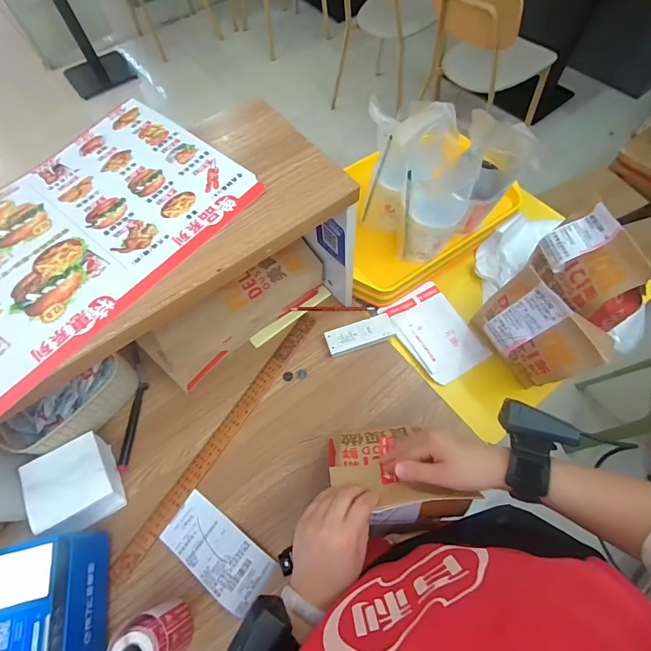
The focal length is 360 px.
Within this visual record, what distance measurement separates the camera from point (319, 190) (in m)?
0.432

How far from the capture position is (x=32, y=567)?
46.0 cm

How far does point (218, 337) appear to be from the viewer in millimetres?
613

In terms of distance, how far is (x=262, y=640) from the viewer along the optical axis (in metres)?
0.288

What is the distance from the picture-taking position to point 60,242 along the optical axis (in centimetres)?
42.2

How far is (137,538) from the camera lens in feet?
1.798

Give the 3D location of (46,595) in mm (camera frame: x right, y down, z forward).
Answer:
(-351, 340, 458)

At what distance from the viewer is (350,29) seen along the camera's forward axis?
1.804 m

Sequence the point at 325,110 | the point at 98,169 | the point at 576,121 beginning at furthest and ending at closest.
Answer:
the point at 325,110 > the point at 576,121 > the point at 98,169

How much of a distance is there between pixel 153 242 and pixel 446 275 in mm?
558

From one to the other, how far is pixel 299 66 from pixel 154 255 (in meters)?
2.466

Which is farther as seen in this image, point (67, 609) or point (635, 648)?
point (67, 609)

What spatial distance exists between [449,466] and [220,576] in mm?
368

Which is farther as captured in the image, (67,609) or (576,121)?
(576,121)

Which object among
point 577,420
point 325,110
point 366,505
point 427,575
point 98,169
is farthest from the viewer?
point 325,110

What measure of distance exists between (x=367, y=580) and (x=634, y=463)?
3.967 feet

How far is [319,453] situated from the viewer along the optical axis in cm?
58.6

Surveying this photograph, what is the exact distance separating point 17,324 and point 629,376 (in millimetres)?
1413

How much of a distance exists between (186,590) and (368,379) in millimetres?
404

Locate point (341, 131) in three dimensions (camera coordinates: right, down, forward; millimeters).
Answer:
(96, -1149, 2152)

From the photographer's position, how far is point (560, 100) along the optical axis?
1.828 m

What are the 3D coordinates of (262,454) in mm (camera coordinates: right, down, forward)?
(-103, 210, 592)
